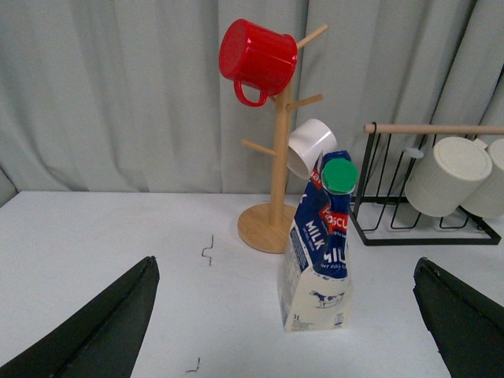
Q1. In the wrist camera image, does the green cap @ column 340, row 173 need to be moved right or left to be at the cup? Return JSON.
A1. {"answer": "left"}

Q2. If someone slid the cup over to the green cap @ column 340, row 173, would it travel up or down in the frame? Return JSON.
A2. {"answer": "down"}

